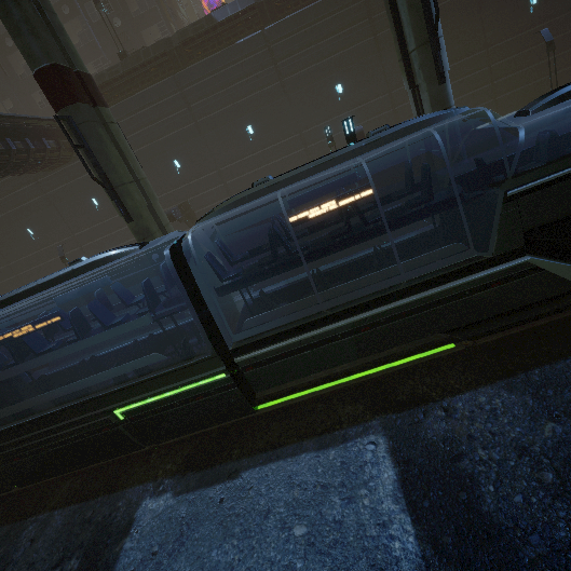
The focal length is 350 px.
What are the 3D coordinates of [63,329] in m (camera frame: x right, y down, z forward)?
(-6.42, 1.29, 10.09)

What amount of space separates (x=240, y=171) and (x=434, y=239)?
17.0 metres

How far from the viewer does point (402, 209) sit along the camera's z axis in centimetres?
858

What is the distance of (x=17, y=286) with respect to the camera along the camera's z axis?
90.0 ft

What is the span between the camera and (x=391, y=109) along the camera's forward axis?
2195 centimetres

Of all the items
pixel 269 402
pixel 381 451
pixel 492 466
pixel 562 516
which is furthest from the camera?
pixel 269 402

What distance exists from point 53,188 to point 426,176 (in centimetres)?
2615

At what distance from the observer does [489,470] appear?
651 centimetres

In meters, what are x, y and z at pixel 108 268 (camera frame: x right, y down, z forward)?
(-13.46, -1.29, 26.56)

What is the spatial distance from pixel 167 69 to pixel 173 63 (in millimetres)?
610

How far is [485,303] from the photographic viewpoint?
7.61 m

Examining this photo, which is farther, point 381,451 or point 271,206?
point 271,206

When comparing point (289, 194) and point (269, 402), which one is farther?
point (289, 194)

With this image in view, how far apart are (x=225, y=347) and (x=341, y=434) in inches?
145

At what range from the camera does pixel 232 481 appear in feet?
28.7

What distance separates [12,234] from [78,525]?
24.2 meters

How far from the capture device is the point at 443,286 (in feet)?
24.1

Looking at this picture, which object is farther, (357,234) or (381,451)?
(381,451)

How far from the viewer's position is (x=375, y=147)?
7.38 meters

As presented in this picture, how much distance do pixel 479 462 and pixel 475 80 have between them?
23.0 m

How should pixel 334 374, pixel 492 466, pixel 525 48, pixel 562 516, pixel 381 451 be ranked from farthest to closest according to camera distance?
pixel 525 48
pixel 334 374
pixel 381 451
pixel 492 466
pixel 562 516

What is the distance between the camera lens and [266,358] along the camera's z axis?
8263 millimetres

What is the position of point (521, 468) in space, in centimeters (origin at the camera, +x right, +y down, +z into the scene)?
(439, 341, 630)
